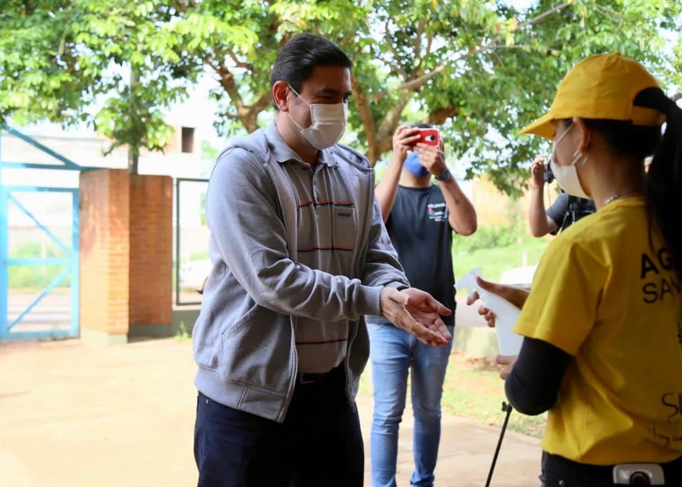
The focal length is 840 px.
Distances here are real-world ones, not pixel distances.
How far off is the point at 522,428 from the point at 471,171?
461 centimetres

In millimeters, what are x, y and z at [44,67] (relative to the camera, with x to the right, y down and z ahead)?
(-3223, -1914, 9060)

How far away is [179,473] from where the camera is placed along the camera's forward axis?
5.30 metres

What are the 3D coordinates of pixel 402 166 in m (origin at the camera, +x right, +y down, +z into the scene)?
(0.32, -0.40, 4.35)

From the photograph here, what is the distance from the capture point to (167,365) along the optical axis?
9649 millimetres

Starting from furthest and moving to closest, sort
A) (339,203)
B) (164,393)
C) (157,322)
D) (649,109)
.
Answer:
1. (157,322)
2. (164,393)
3. (339,203)
4. (649,109)

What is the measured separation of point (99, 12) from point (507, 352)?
307 inches

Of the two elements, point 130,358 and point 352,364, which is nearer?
point 352,364

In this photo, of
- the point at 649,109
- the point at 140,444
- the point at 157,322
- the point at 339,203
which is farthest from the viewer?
the point at 157,322

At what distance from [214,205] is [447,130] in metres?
8.27

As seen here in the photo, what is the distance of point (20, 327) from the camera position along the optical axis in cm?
1241

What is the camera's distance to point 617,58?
187cm

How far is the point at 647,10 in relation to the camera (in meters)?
8.36

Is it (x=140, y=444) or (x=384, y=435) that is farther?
(x=140, y=444)

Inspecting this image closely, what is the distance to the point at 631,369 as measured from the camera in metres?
1.71

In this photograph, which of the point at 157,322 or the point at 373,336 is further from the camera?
the point at 157,322

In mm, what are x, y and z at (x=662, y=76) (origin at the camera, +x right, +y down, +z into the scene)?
(3017, -1568, 7858)

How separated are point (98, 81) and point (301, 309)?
846 cm

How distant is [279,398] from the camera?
236 centimetres

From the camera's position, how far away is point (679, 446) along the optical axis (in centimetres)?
175

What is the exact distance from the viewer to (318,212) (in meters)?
2.51

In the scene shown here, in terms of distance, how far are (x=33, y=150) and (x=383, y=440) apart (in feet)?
32.8

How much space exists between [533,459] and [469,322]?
363 inches
